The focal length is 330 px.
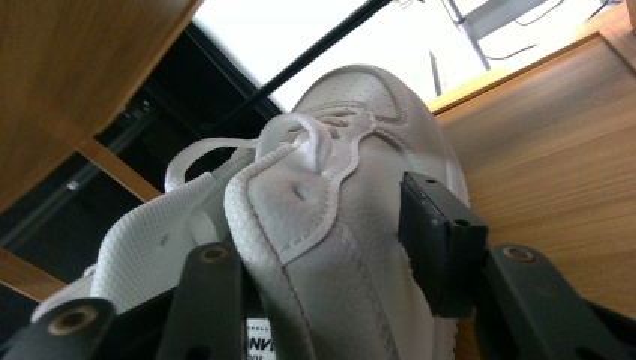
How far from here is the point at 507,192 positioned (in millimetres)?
163

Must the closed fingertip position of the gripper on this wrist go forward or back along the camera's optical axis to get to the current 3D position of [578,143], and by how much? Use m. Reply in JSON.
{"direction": "forward", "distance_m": 0.042}

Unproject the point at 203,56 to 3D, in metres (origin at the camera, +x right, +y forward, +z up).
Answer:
(-0.474, 1.347, 0.512)

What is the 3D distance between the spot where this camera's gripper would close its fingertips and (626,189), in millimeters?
113

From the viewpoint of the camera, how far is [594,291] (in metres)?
0.11

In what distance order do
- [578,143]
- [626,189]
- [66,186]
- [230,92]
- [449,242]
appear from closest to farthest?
1. [449,242]
2. [626,189]
3. [578,143]
4. [66,186]
5. [230,92]

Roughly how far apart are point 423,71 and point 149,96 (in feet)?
4.88

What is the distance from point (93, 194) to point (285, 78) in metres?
0.79

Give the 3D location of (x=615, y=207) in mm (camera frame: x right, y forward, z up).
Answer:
(116, 125, -11)

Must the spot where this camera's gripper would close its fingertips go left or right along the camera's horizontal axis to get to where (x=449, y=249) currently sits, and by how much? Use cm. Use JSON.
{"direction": "right", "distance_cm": 2.0}

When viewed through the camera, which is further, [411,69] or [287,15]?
[411,69]

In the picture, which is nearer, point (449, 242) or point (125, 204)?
point (449, 242)

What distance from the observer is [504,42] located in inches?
73.88

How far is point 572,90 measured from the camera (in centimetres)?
17.8

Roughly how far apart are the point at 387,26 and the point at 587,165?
166.3 centimetres

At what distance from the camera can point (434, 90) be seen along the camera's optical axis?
1915mm

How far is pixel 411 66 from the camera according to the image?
5.628ft

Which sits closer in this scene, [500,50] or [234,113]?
[234,113]

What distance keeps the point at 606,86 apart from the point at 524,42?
198.1cm

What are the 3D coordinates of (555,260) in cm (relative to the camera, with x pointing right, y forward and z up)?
(9.4, 12.7, -3.2)

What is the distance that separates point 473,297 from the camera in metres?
0.07

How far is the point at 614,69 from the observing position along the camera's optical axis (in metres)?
0.17

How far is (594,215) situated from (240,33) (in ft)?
4.38

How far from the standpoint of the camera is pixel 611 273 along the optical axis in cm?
11.2

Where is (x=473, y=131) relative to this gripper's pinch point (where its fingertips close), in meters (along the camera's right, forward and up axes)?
(0.093, 0.100, 0.038)

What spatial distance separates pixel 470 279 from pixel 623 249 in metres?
0.09

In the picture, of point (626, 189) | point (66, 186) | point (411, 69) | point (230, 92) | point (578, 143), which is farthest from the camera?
point (411, 69)
